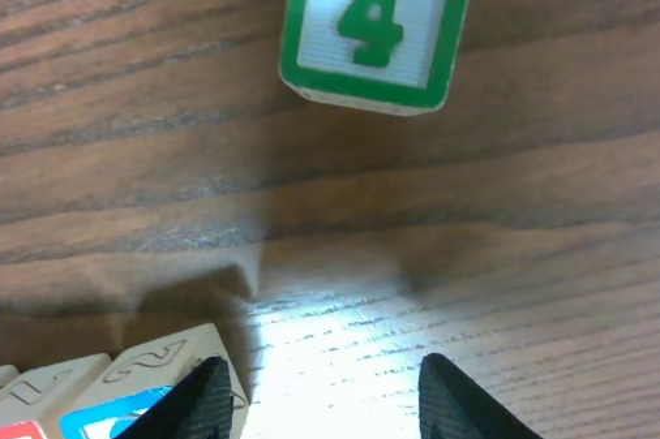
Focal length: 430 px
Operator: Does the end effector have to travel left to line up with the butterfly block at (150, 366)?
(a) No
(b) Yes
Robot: b
